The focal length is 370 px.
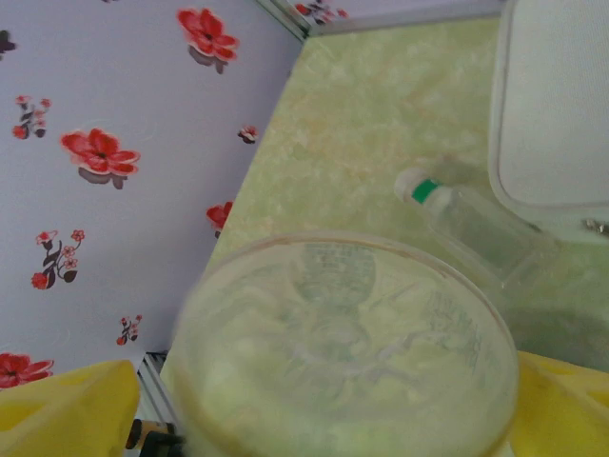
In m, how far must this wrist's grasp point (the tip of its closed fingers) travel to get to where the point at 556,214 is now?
0.238

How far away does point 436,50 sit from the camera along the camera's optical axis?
47.2cm

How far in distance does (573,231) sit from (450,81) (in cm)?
24.9

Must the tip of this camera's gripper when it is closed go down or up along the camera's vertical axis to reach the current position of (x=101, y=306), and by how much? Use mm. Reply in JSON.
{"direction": "down", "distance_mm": 106}

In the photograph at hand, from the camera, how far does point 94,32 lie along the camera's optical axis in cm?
54.7

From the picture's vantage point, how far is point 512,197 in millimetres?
272

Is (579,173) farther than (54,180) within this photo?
No

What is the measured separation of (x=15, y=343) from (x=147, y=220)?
0.291 meters

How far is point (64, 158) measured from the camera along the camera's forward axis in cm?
57.4

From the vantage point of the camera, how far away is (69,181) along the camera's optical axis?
1.930 ft

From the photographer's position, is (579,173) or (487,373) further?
(579,173)

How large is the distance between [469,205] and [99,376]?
37.8 cm

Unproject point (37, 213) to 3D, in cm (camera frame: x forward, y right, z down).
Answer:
(57.6, -42.4, -2.4)

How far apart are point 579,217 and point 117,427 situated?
280mm

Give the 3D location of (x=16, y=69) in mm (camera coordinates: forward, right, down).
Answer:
(508, -403, -222)

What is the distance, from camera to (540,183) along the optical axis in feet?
0.855

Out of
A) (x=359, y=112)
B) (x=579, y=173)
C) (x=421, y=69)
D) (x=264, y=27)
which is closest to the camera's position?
(x=579, y=173)

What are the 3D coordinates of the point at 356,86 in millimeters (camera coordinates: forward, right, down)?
(556, 74, -215)

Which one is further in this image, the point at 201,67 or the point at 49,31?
the point at 201,67

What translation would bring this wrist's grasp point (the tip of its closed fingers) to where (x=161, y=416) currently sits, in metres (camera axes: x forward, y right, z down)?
(0.569, -0.265, 0.301)

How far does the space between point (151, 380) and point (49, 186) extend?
0.404 m

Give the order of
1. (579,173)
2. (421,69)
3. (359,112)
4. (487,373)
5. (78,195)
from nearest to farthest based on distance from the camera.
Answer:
(487,373) → (579,173) → (421,69) → (359,112) → (78,195)

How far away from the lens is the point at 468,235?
0.378m

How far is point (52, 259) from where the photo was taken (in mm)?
608

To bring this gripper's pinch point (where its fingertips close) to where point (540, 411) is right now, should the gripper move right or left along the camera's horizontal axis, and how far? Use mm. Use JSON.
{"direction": "right", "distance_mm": 46}

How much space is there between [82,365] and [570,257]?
2.577 ft

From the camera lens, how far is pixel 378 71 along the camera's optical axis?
1.746 ft
